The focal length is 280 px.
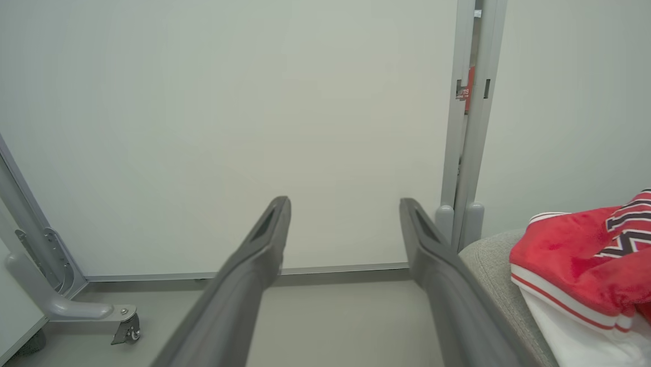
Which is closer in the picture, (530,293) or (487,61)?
(530,293)

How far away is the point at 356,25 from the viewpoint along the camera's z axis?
468 millimetres

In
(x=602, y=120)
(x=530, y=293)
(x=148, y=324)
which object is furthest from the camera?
(x=148, y=324)

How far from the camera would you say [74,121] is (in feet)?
1.826

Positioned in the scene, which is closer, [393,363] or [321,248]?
[393,363]

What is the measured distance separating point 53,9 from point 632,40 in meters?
1.042

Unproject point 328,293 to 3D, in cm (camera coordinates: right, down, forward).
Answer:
(0.9, 28.2, 70.4)

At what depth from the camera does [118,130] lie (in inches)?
22.08

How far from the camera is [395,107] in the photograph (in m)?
0.521

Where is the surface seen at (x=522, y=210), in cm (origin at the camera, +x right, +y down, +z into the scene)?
(44.6, 6.1, 59.6)

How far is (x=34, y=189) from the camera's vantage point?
62.7 cm

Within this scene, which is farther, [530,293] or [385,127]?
[385,127]

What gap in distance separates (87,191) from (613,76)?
3.668ft

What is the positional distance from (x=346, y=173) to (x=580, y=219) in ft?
1.277

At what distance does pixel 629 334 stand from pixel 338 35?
0.510 m

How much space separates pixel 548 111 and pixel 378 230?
416mm

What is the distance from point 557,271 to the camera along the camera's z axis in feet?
0.676

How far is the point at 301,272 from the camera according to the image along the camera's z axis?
2.270 feet

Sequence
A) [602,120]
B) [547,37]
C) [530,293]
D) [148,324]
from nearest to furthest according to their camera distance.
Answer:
[530,293]
[547,37]
[602,120]
[148,324]

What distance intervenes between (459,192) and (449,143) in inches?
4.63

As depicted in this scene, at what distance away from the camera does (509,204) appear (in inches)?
23.30

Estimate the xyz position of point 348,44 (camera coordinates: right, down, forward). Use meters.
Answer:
(0.041, -0.246, 0.481)

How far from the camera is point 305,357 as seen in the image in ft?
1.831
